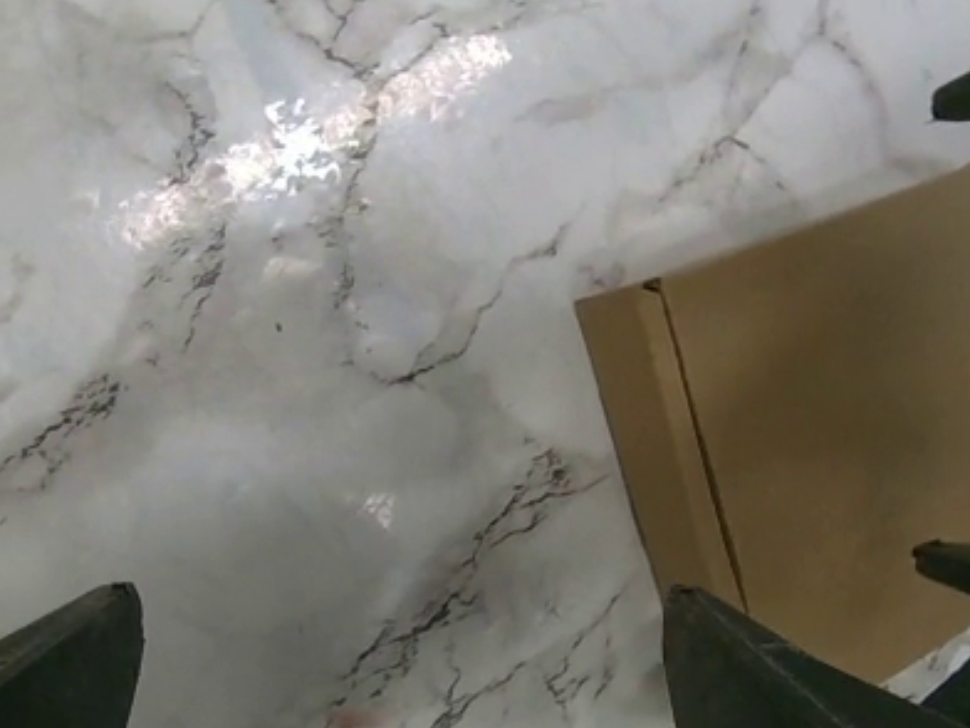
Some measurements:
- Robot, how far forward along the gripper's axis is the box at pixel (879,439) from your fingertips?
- 2.6 in.
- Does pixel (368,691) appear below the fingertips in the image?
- Yes.
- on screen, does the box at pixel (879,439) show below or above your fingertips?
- Above.
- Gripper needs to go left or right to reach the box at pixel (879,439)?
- Right.
